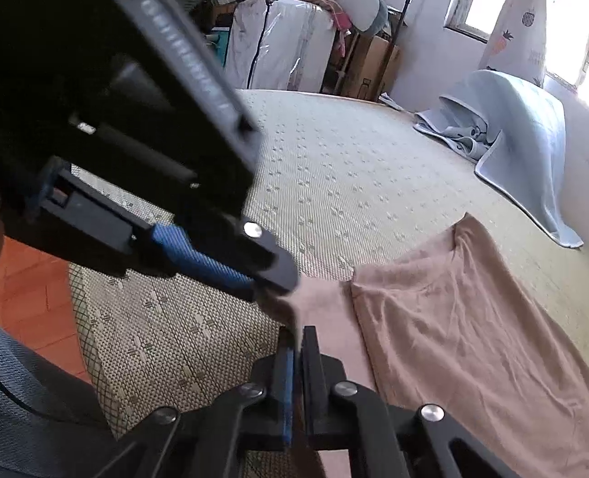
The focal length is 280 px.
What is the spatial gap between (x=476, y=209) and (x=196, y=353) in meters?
0.490

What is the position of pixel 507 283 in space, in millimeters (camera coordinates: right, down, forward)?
(248, 46, 252)

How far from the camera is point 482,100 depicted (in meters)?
0.783

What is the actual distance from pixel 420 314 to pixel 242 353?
5.42 inches

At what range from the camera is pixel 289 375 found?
3.43 inches

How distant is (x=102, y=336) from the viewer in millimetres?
133

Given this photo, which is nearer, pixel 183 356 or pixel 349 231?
pixel 183 356

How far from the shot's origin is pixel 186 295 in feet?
0.569

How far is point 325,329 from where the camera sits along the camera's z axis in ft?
0.576

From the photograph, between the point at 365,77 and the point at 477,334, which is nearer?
the point at 477,334

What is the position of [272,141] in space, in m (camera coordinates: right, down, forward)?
(-0.033, -0.143, 0.393)

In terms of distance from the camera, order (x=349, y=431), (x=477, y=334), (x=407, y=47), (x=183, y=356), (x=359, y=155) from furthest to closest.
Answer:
(x=407, y=47)
(x=359, y=155)
(x=477, y=334)
(x=183, y=356)
(x=349, y=431)

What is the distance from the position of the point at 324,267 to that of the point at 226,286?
11.9 cm

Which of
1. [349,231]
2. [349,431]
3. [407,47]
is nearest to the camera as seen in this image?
[349,431]

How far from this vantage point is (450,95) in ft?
2.866

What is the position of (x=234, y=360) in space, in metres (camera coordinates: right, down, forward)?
(-0.034, 0.069, 0.146)

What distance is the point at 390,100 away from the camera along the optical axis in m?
1.078

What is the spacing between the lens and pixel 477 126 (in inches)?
31.56

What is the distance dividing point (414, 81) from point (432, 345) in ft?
5.087

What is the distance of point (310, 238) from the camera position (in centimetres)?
24.2

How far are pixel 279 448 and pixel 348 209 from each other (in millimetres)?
261

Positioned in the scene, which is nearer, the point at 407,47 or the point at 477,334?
the point at 477,334

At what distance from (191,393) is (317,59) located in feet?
3.985
